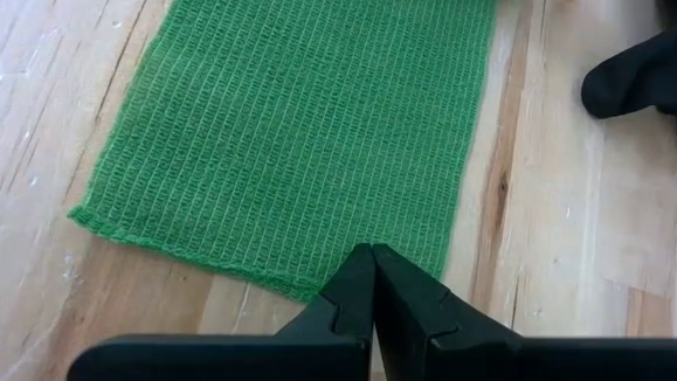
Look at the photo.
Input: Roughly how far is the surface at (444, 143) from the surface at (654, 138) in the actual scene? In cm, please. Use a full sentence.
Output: A string stretched from the surface at (444, 143) to the surface at (654, 138) would measure 10.3cm.
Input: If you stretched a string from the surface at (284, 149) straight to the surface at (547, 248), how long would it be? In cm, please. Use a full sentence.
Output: The estimated distance from the surface at (547, 248) to the surface at (284, 149) is 9.6cm.
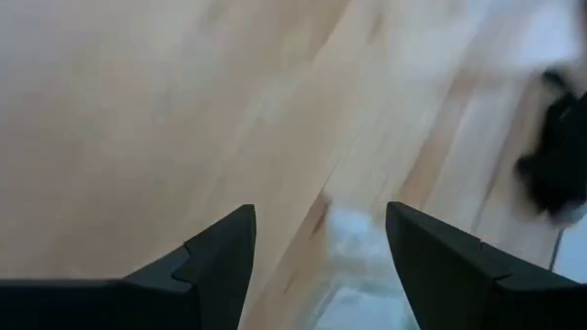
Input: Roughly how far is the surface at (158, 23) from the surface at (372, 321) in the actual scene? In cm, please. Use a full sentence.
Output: A string stretched from the surface at (158, 23) to the surface at (372, 321) would measure 19.0cm.
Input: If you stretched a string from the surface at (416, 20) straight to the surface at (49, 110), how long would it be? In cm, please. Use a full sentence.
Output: The estimated distance from the surface at (49, 110) to the surface at (416, 20) is 19.9cm.
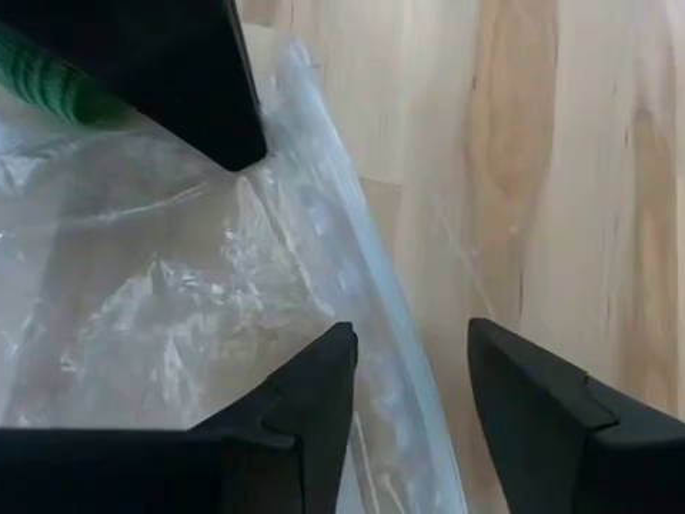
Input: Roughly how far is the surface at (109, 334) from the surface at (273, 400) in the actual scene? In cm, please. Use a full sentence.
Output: A string stretched from the surface at (109, 334) to the surface at (273, 400) would measure 7.1cm.
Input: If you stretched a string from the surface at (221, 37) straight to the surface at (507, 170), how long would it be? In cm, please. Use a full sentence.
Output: The estimated distance from the surface at (507, 170) to the surface at (221, 37) is 8.8cm.
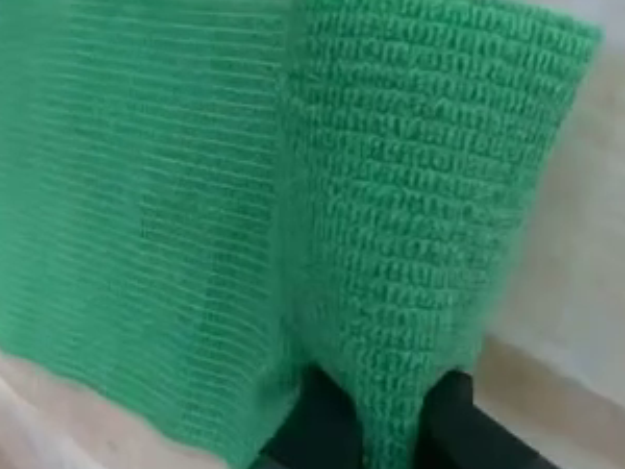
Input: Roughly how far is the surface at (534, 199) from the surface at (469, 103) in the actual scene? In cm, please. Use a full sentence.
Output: A string stretched from the surface at (534, 199) to the surface at (469, 103) would measure 2.7cm.
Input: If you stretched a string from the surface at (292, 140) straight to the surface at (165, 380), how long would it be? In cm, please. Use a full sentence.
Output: The estimated distance from the surface at (165, 380) to the surface at (292, 140) is 7.1cm.
